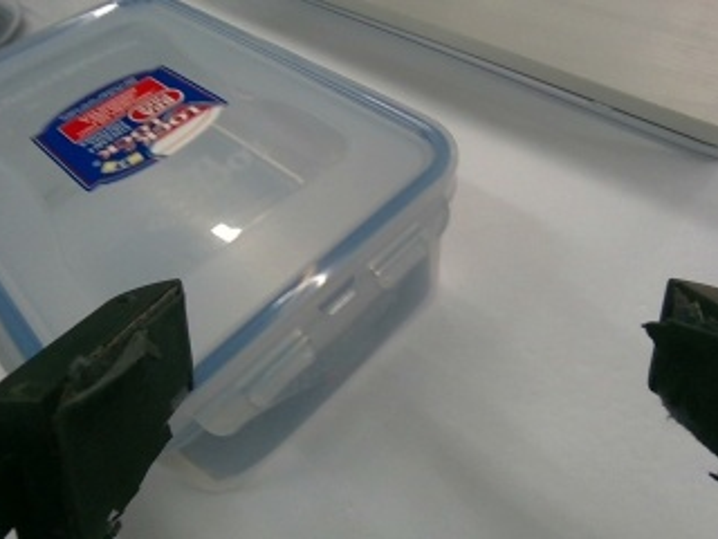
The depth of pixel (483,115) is 25.1 centimetres.
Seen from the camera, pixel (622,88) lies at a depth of 22.9 centimetres.
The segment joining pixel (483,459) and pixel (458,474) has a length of 0.9 centimetres.
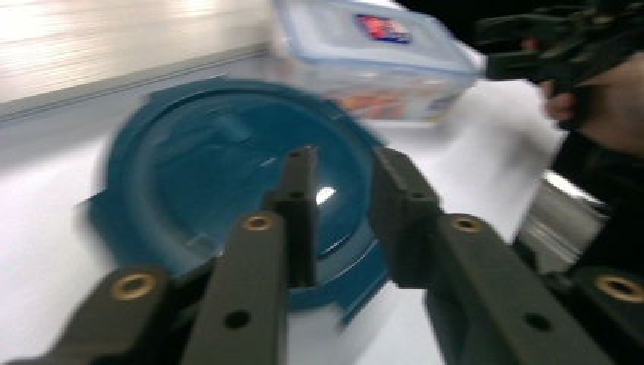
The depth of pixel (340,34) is 28.3 centimetres.
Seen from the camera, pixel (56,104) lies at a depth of 23.7 centimetres.
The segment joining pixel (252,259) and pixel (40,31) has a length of 32.3 centimetres.
